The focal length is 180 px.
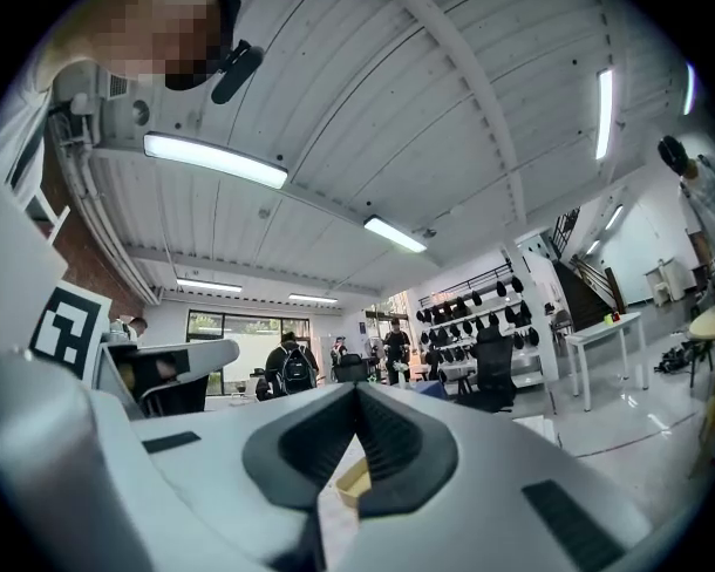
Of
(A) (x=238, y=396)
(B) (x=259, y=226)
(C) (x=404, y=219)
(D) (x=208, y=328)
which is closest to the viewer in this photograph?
(B) (x=259, y=226)

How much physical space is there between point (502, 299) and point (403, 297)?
3.56 metres

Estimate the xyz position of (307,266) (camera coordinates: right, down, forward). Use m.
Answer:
(-0.979, -0.385, 3.396)

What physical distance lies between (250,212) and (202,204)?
61.7 centimetres

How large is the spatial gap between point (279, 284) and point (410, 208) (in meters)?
2.94

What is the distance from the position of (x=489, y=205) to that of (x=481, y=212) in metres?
0.18

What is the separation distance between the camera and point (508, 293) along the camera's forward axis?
2421 millimetres

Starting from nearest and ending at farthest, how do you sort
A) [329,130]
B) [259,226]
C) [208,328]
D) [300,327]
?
[329,130] → [259,226] → [208,328] → [300,327]

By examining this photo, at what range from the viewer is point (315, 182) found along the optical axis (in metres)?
1.78

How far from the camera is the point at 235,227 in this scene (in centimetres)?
211.8

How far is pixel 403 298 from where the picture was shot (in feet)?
19.55

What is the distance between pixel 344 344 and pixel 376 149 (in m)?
4.59

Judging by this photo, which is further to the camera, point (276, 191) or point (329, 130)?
point (276, 191)

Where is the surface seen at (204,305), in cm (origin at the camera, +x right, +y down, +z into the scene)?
(-400.1, 46.8, 374.6)

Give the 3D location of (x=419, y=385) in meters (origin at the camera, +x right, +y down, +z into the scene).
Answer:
(0.715, 1.139, 1.811)

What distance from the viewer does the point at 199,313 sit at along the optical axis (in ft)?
11.98

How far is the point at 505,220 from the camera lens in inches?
104.92

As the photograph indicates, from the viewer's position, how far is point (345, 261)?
343.2 cm

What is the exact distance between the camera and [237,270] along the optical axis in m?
2.86

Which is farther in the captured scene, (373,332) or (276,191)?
(373,332)

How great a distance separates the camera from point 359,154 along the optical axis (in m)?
1.55

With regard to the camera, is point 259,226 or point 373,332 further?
point 373,332

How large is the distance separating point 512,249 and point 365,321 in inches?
169.99
